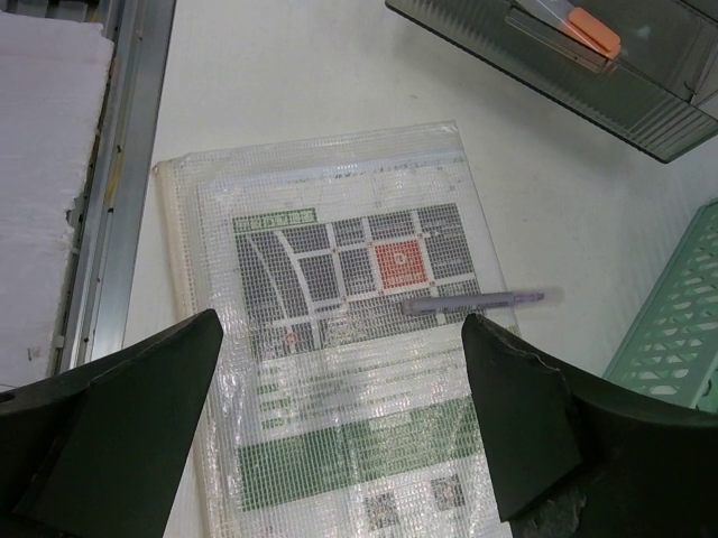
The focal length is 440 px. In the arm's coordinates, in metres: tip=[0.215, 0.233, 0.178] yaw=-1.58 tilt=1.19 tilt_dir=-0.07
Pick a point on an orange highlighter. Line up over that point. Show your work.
Orange highlighter: at (577, 22)
Where the gripper would land: (316, 367)
Offset right in the image ≈ 0.173 m
Offset up in the image ≈ 0.236 m
Image right, in the arm's axes = (cos(yaw), sin(yaw)) = (cos(-1.58), sin(-1.58)) = (-0.009, -1.000)
Image up, in the arm's axes = (-sin(yaw), cos(yaw)) = (1.000, -0.009)
Move = offset right × image right + offset up × image up = 0.173 × (-0.009, -1.000) + 0.236 × (1.000, -0.009) = (0.234, -0.175) m
Goal = tip + move = (0.215, 0.233) + (0.234, -0.175) = (0.449, 0.058) m
Distance to move = √(0.234² + (-0.175)²) = 0.292 m
Lined up to begin with (within 0.02 m)? 0.292 ≥ 0.02, so no
